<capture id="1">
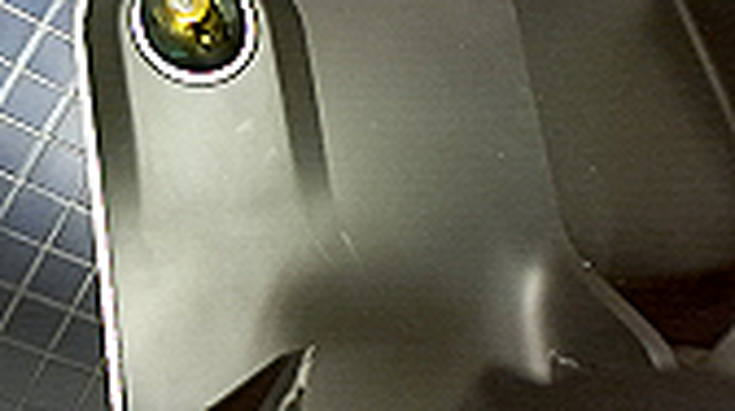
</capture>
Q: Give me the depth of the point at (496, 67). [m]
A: Roughly 0.222 meters.
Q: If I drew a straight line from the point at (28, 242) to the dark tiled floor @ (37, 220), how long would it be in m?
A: They're about 0.024 meters apart.
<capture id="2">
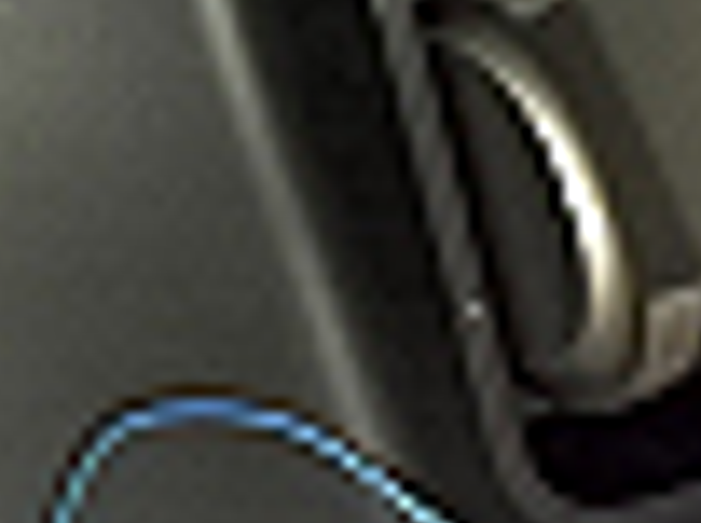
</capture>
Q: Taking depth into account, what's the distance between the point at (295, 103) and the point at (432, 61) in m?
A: My estimate is 0.044 meters.
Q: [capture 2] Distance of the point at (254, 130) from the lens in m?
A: Estimated at 0.372 meters.
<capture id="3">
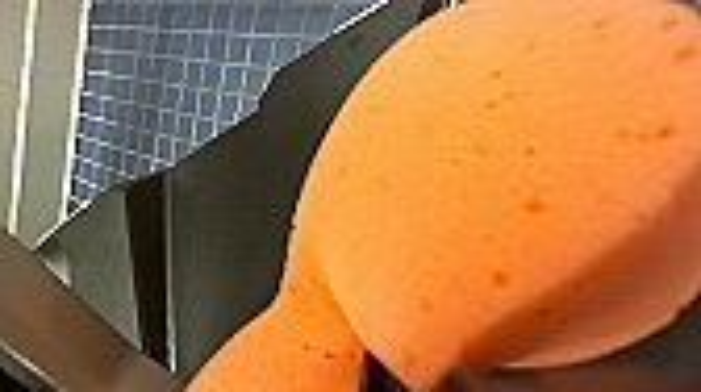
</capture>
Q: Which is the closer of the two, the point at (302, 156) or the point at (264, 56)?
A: Going with the point at (302, 156).
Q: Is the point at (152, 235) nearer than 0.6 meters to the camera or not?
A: yep
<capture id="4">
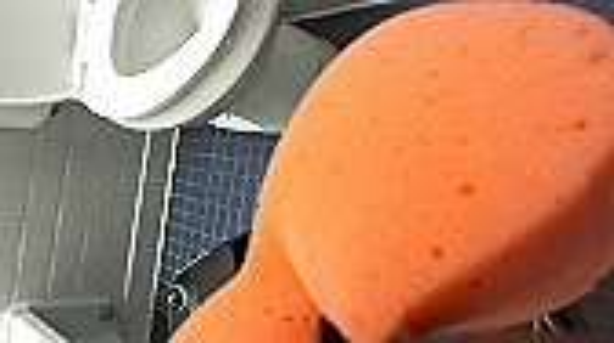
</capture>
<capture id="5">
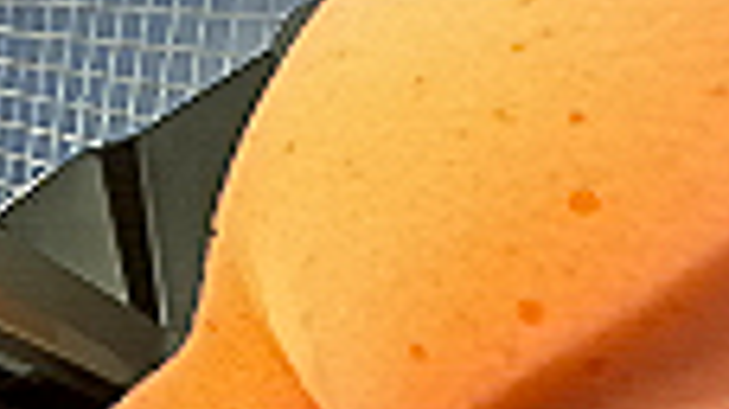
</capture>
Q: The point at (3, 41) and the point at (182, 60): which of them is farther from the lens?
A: I think the point at (3, 41).
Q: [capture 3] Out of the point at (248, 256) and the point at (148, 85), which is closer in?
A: the point at (248, 256)
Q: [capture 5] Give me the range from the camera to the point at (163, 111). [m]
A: Depth: 0.761 meters.
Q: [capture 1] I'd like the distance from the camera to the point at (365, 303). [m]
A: Close to 0.189 meters.
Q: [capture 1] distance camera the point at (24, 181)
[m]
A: Roughly 0.408 meters from the viewpoint.
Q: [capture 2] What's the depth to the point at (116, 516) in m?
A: I'd estimate 0.360 meters.
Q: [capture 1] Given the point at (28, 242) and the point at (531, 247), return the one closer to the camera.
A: The point at (531, 247), it seems.
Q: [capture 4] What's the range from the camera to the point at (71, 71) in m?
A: Roughly 0.669 meters from the viewpoint.
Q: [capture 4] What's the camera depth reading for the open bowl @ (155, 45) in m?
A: That's 0.714 meters.
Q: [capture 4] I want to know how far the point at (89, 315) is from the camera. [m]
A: Estimated at 0.982 meters.
